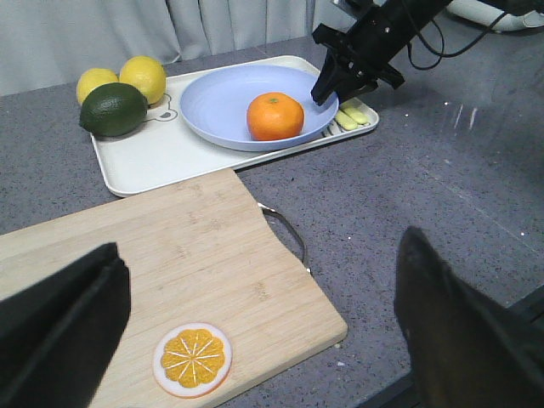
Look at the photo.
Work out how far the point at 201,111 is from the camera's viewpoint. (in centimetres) ~62.2 centimetres
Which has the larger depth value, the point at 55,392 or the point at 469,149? the point at 469,149
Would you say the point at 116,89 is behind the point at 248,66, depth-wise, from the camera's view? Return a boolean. false
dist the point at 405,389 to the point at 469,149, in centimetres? ~34.4 centimetres
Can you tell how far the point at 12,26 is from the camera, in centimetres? ~61.0 centimetres
